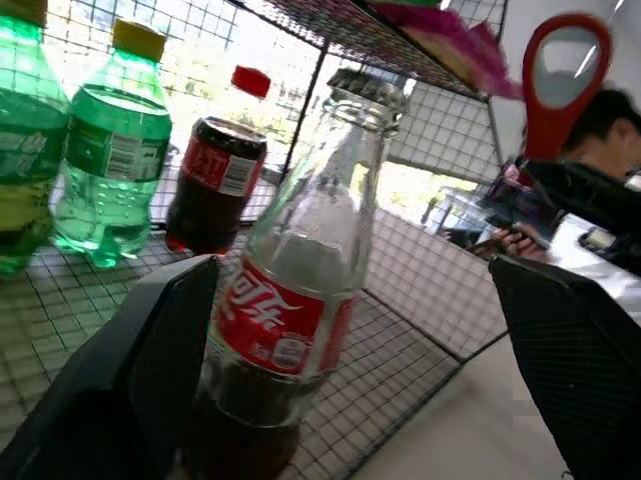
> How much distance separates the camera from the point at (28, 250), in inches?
Roughly 9.6 inches
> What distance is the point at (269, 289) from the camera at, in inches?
Roughly 5.7 inches
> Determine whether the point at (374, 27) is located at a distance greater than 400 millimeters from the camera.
No
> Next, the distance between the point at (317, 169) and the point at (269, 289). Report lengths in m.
Roughly 0.047 meters
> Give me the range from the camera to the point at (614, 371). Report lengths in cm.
Roughly 6.3 centimeters
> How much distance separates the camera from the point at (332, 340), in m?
Roughly 0.156 meters
